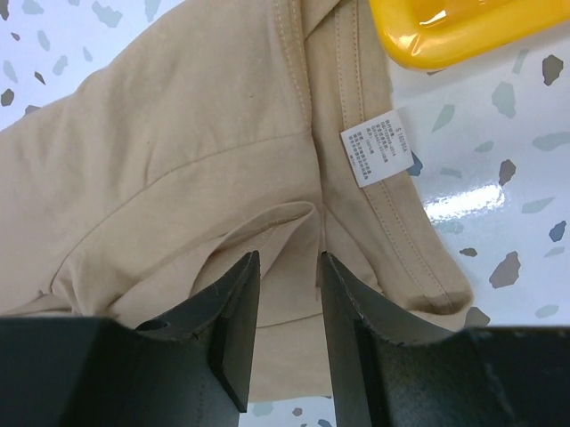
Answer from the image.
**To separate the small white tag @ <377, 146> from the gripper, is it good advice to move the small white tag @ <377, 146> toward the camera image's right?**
yes

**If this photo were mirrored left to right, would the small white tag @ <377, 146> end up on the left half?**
yes

